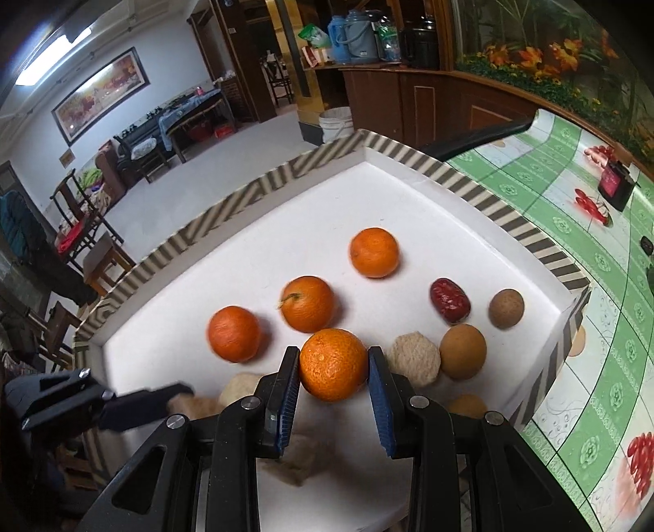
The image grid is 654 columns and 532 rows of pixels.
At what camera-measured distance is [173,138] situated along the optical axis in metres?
2.405

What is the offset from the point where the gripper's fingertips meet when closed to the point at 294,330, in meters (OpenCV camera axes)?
(-0.022, -0.013, 0.019)

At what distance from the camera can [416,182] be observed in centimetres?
18.5

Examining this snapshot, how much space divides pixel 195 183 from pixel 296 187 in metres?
2.564

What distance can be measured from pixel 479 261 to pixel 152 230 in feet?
8.209

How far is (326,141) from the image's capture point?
160.7cm

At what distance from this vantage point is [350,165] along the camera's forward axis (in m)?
0.218

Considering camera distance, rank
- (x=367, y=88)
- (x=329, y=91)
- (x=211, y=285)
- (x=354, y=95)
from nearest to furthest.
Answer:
(x=211, y=285) < (x=367, y=88) < (x=354, y=95) < (x=329, y=91)

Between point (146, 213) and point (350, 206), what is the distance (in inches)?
113.21

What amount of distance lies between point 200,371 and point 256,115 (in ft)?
12.176

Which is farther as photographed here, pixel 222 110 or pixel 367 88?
pixel 222 110

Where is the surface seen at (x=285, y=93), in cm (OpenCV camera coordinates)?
(-69.9, -321.3, 314.0)

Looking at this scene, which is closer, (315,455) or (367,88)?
(315,455)

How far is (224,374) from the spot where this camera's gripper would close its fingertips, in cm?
6.8

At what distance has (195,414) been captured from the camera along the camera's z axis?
0.095 metres

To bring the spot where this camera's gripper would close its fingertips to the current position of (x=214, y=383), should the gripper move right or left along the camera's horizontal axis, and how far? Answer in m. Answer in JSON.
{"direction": "left", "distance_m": 0.072}

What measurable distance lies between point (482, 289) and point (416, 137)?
53.73 inches

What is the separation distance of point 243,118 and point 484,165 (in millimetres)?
3836

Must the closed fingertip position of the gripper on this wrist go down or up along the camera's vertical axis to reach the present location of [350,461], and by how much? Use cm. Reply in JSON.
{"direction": "down", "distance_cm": 4.9}

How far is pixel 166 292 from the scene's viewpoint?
0.181 meters

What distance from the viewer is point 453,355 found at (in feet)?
0.349

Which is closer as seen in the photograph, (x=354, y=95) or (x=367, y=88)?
(x=367, y=88)

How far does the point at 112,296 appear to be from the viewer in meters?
0.151

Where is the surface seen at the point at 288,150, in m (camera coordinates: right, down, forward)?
(-0.370, -1.285, 2.034)

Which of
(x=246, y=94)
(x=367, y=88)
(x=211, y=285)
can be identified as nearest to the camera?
(x=211, y=285)

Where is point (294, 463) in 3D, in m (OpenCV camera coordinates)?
(-0.015, 0.075, 0.091)

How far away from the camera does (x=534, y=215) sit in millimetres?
172
